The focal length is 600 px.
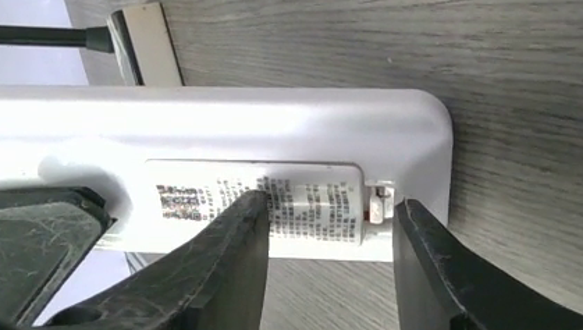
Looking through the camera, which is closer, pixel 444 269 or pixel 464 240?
pixel 444 269

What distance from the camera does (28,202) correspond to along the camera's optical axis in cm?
16.0

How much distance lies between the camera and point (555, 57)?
119 mm

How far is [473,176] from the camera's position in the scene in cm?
15.4

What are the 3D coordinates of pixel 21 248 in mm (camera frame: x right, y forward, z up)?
(-71, 167, -22)

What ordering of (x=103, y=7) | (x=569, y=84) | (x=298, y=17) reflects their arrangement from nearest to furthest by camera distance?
1. (x=569, y=84)
2. (x=298, y=17)
3. (x=103, y=7)

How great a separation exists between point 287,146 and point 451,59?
4.6 cm

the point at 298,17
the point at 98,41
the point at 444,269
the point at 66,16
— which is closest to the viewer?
the point at 444,269

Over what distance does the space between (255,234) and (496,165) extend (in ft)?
0.206

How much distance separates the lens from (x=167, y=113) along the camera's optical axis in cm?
15.3

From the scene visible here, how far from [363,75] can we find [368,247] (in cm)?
5.5

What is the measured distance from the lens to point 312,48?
205 mm

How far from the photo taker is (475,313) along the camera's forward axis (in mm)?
75

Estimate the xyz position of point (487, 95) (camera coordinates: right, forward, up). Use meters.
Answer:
(0.047, 0.140, 0.017)

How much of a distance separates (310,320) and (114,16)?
0.623 ft

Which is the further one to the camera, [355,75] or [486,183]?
[355,75]

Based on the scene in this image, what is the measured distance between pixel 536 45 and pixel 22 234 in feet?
0.447

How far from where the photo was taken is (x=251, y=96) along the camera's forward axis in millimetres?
151

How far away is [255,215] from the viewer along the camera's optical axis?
0.128m

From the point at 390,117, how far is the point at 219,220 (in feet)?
0.156

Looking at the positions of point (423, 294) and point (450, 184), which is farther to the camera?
point (450, 184)

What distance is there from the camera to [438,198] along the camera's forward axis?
0.152 m

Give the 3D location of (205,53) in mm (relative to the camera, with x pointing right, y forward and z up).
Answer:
(-42, 298, 55)
